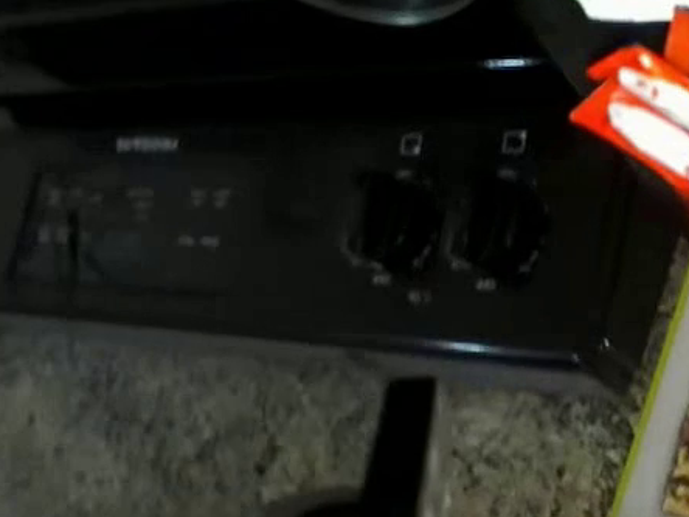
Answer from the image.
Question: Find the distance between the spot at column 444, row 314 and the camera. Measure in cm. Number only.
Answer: 63.6

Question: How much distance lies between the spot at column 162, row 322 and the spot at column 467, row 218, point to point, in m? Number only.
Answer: 0.245

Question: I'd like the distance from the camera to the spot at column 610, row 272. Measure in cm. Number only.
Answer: 58.5

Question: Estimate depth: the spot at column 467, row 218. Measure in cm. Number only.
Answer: 62.9

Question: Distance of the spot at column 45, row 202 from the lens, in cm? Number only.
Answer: 88.9

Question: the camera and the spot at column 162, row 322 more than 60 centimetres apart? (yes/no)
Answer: Yes.

